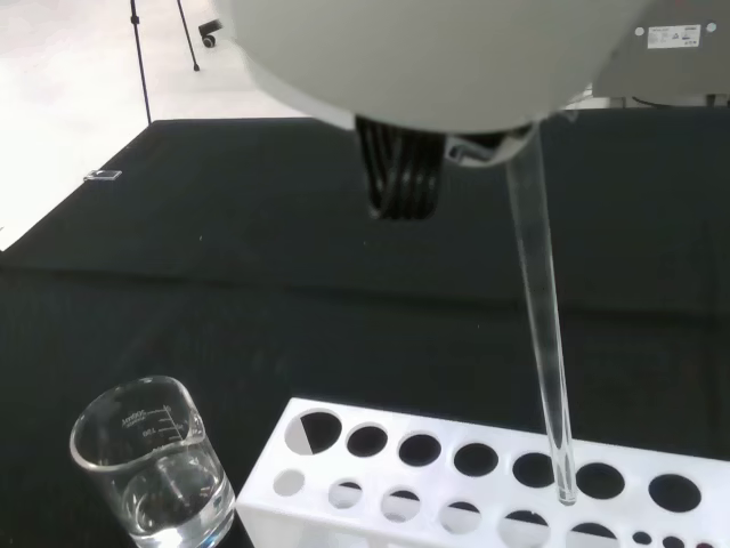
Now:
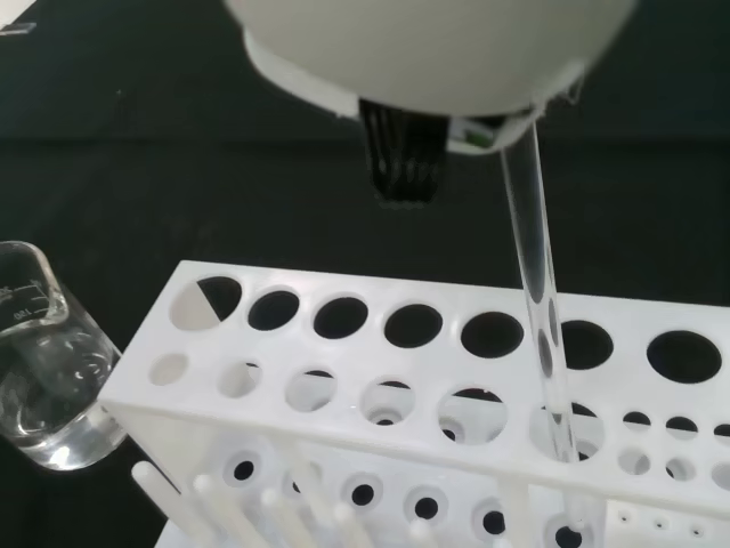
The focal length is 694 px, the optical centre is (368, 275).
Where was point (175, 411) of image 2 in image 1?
[296, 516]
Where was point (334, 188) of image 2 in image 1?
[388, 336]
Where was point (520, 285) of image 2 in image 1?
[545, 428]
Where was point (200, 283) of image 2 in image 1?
[302, 417]
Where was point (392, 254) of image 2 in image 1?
[439, 394]
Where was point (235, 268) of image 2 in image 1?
[333, 406]
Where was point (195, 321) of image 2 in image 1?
[297, 445]
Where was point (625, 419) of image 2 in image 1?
[634, 537]
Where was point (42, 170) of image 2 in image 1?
[137, 305]
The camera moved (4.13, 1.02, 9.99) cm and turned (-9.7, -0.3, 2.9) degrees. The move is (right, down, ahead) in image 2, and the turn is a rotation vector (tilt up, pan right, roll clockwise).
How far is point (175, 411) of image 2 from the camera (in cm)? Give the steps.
In image 1: (296, 516)
Lens distortion: small
With the camera's turn undone = (296, 516) rotated by (9.7, 0.3, -2.9) degrees = (312, 394)
Parallax in x = 312 − 175 = 137 px
Pixels from centre = 312 − 368 = -56 px
Depth = (focal length × move right − pixels from centre × move ahead) ÷ parallax = (694 × 4.13 − (-56) × 9.99) ÷ 137 = (2866.22 − (-559.44)) ÷ 137 = 3425.66 ÷ 137 = 25.0 cm
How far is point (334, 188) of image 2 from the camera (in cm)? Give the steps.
In image 1: (388, 336)
Lens distortion: small
With the camera's turn undone = (388, 336) rotated by (9.7, 0.3, -2.9) degrees = (392, 217)
Parallax in x = 392 − 334 = 58 px
Pixels from centre = 392 − 368 = 24 px
Depth = (focal length × move right − pixels from centre × move ahead) ÷ parallax = (694 × 4.13 − 24 × 9.99) ÷ 58 = (2866.22 − 239.76) ÷ 58 = 2626.46 ÷ 58 = 45.3 cm
